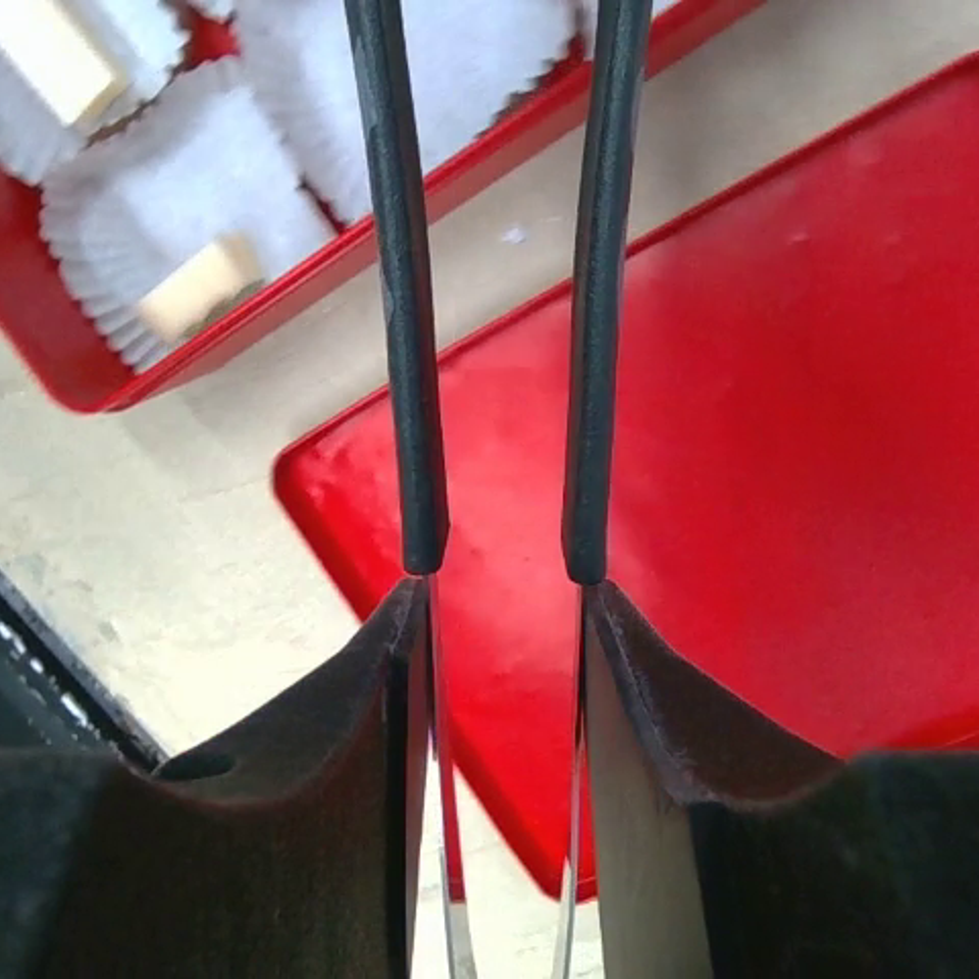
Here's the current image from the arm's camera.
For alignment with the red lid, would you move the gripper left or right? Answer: right
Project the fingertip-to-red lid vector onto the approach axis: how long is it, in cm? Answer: 8.2
